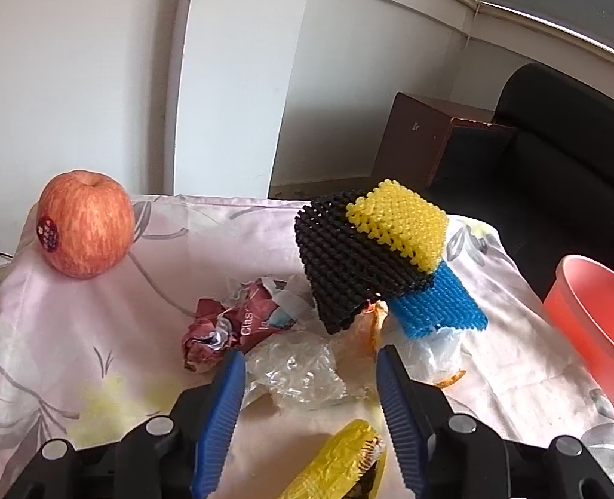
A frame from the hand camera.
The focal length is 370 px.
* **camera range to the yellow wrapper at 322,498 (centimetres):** 14
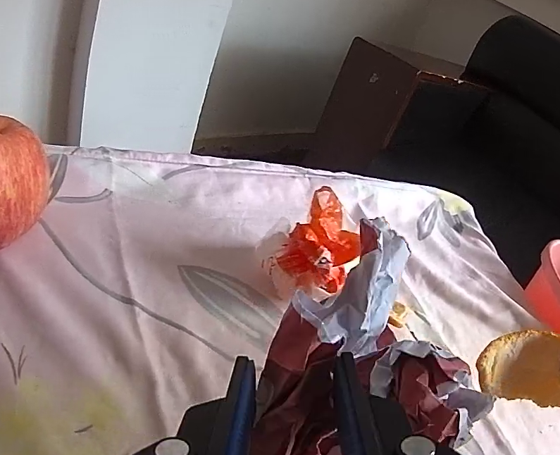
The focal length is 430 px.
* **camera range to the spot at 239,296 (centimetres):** 26
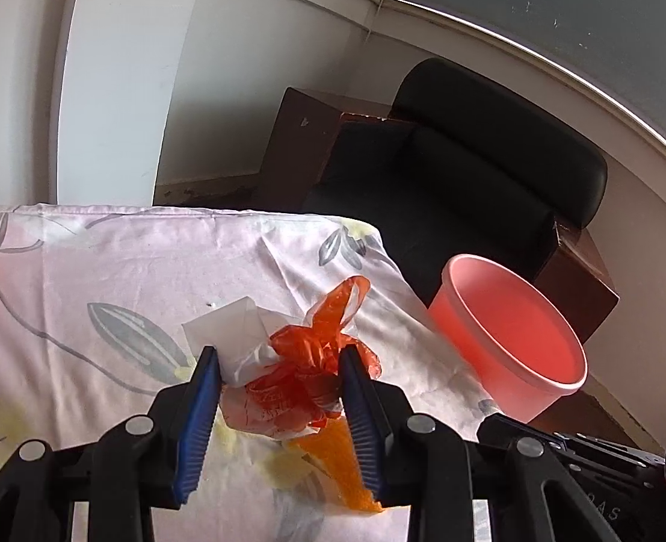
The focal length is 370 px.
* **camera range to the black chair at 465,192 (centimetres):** 111
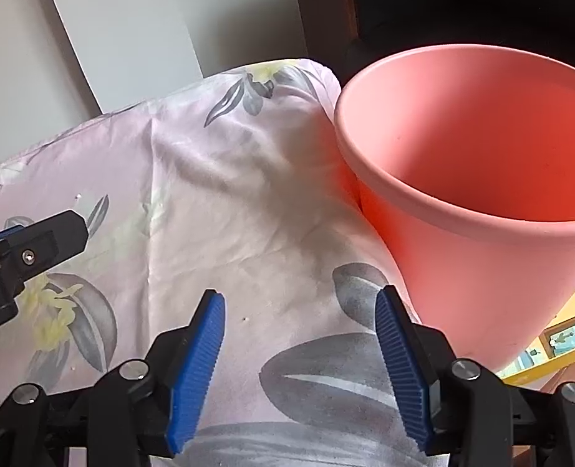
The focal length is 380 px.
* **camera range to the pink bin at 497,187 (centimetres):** 34
